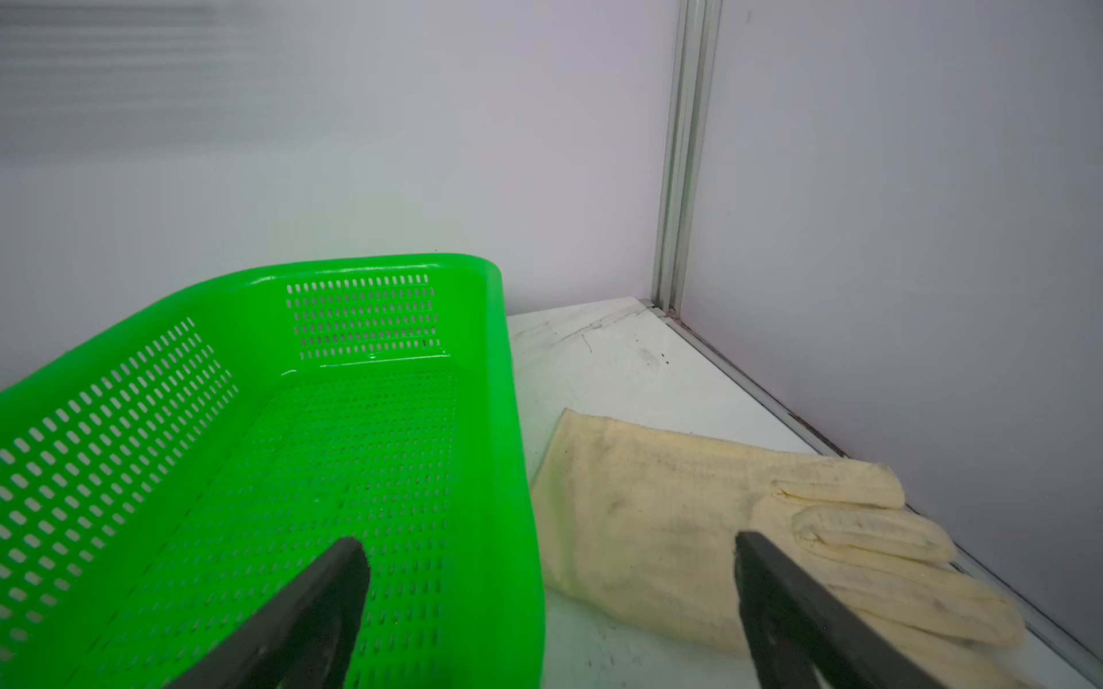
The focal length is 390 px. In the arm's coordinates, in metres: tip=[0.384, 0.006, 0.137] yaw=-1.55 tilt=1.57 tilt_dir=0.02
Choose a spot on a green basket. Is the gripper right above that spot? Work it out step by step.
Green basket: at (293, 410)
Going straight down, the gripper lands at: (545, 622)
Error right in the image ≈ -0.219 m
Error up in the image ≈ 0.209 m
Image right, in the arm's axes = (cos(yaw), sin(yaw)) = (cos(-1.55), sin(-1.55)) = (0.021, -1.000)
Image up, in the arm's axes = (-sin(yaw), cos(yaw)) = (1.000, 0.021)
Move = error right × image right + error up × image up = -0.219 × (0.021, -1.000) + 0.209 × (1.000, 0.021) = (0.204, 0.223) m
New position = tip + move = (0.384, 0.006) + (0.204, 0.223) = (0.588, 0.229) m
Distance to move = √(0.204² + 0.223²) = 0.302 m
Lined up (within 0.02 m)? 0.302 ≥ 0.02, so no
